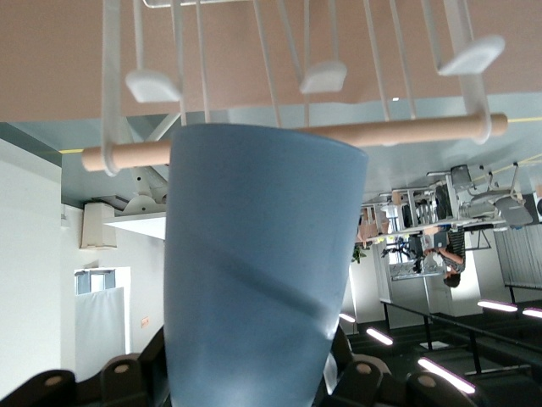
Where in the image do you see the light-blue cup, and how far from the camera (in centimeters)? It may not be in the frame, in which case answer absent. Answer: (263,271), 9 centimetres
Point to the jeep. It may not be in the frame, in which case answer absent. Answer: absent
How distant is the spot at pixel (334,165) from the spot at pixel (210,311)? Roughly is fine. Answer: 6 centimetres.
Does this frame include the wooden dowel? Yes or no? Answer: Yes.
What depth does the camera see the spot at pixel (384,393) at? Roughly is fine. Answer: 10 centimetres.
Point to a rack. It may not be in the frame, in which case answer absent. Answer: (323,77)
